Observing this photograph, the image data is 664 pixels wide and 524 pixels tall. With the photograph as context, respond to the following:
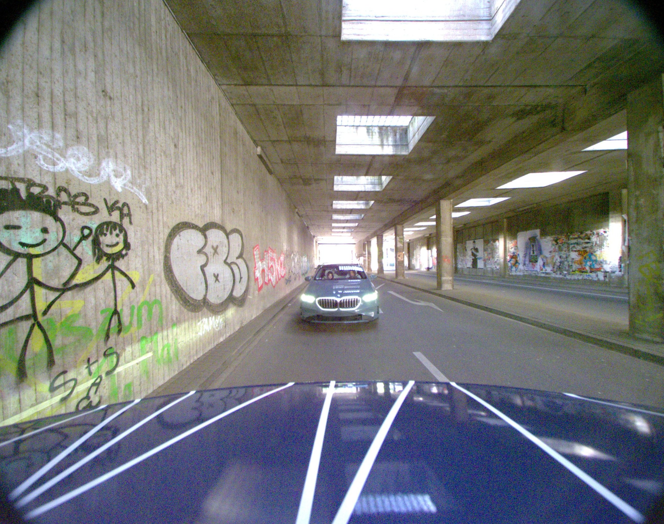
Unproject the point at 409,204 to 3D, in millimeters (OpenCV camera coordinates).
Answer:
(4368, -3429, 13312)

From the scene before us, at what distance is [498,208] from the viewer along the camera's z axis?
15320 millimetres

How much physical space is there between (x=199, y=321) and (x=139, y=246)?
1.61m

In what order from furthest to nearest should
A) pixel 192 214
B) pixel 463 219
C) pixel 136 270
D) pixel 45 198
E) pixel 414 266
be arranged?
pixel 414 266
pixel 463 219
pixel 192 214
pixel 136 270
pixel 45 198

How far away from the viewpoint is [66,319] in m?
1.88

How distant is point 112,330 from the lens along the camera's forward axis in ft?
7.43

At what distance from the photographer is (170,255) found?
3.11m

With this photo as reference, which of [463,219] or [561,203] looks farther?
[463,219]

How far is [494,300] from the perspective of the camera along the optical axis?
8.42m

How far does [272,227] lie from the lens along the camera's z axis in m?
8.72

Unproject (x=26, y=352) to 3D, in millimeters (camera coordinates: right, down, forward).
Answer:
(-2129, 608, 1616)

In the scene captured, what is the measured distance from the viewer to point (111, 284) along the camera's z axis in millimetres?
2260

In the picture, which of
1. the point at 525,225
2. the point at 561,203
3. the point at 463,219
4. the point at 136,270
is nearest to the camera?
the point at 136,270

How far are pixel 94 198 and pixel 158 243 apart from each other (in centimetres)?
85

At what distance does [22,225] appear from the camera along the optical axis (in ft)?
5.31

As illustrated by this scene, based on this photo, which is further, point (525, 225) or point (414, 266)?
point (414, 266)

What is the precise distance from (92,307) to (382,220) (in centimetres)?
1785

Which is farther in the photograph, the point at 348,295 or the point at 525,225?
the point at 525,225

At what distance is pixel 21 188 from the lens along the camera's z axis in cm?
163

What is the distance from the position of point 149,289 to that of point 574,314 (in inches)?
384

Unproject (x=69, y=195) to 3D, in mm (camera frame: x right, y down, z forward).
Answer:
(-2179, -568, 1924)

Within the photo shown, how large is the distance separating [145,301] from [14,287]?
3.67 feet

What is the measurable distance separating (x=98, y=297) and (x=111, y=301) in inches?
4.7
